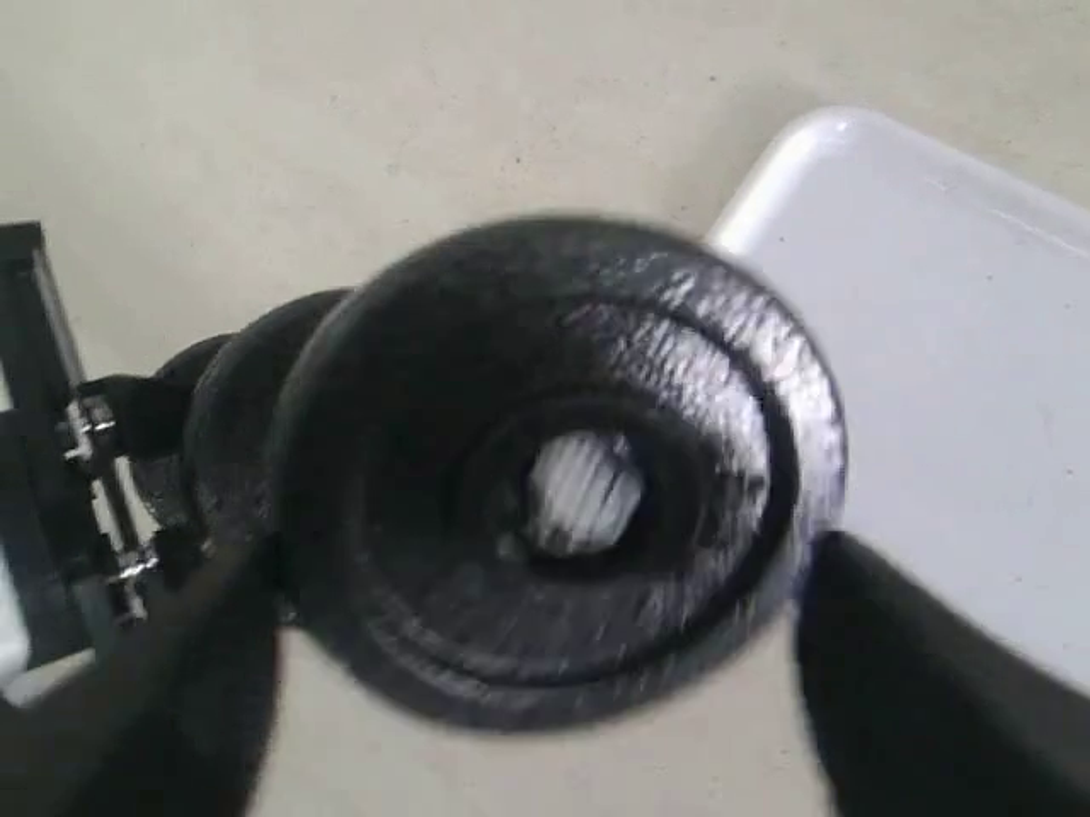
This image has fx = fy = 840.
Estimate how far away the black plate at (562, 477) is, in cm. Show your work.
Actual size ~ 6.0 cm
Edge pixels: (494, 226), (623, 709)
Size in pixels = sqrt((623 - 494)**2 + (709 - 226)**2) = 500 px
Depth = focal length * actual size / size in pixels = 840 * 6.0 / 500 = 10.1 cm
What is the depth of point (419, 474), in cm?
9.8
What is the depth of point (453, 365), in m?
0.096
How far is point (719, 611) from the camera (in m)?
0.103
